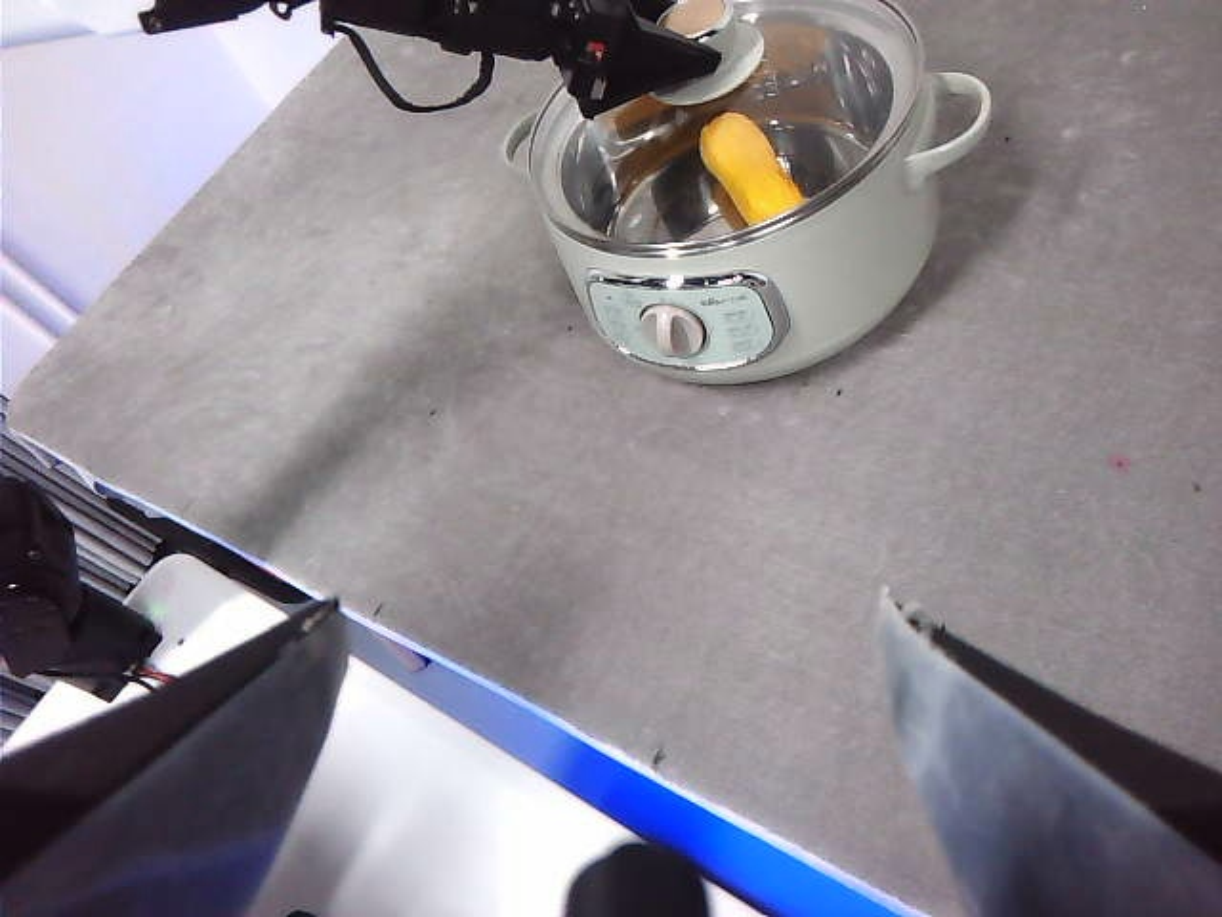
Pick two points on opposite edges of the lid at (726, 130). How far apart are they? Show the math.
True span ≈ 22.4 cm
Edges: (552, 218), (914, 37)
Span in pixels = sqrt((914 - 552)^2 + (218 - 37)^2) = 405 px
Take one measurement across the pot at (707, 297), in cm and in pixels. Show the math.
True span ≈ 25.2 cm
Edges: (571, 283), (977, 80)
Span in pixels = sqrt((977 - 571)^2 + (283 - 80)^2) = 454 px
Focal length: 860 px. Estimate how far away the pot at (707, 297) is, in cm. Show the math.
Depth = focal length * true span / span in pixels = 860 * 25.2 / 454 = 47.7 cm
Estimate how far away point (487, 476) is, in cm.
58.8
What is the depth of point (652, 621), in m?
0.492
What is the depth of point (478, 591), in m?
0.541
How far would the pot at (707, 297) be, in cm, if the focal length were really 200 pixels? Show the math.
Depth = focal length * true span / span in pixels = 200 * 25.2 / 454 = 11.1 cm
